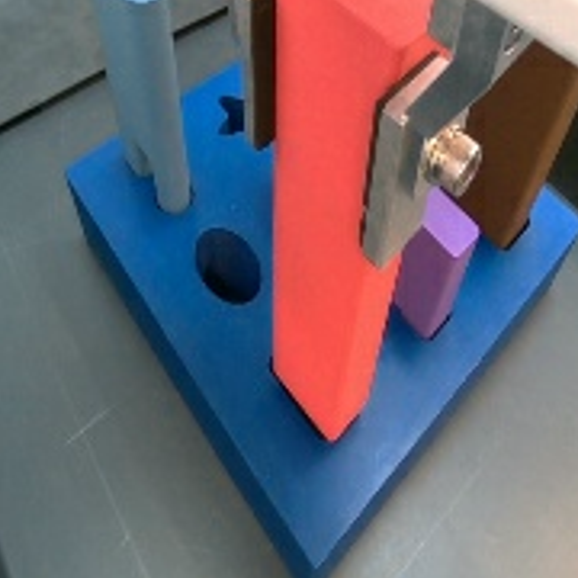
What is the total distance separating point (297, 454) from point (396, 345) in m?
0.07

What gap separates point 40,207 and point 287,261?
0.24m

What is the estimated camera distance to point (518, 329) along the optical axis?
0.33 m

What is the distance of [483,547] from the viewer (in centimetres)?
26.5

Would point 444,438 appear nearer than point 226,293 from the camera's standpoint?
Yes

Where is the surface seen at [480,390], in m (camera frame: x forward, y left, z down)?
(0.307, -0.117, 0.046)

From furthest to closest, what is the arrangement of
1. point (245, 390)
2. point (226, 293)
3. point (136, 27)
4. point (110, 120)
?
point (110, 120) > point (226, 293) > point (245, 390) > point (136, 27)

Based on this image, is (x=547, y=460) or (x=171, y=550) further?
(x=547, y=460)

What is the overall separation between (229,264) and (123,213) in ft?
0.22

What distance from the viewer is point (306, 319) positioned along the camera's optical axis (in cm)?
20.4

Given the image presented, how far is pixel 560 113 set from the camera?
0.23 meters

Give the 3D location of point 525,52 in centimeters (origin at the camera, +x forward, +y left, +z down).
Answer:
(23.4, -11.2, -8.4)

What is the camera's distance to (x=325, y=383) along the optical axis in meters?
0.22

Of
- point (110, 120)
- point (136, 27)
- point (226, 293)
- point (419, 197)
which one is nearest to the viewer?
point (419, 197)

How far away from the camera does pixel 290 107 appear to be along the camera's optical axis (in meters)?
0.15

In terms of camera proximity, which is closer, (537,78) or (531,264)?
(537,78)

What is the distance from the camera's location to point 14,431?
0.933ft

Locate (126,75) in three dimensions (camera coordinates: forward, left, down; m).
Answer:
(0.252, 0.082, -0.081)

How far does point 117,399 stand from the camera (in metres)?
0.29

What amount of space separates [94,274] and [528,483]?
0.28 meters

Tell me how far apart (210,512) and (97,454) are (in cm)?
6.8

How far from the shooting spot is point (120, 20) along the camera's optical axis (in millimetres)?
231

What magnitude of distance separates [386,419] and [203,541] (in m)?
0.11
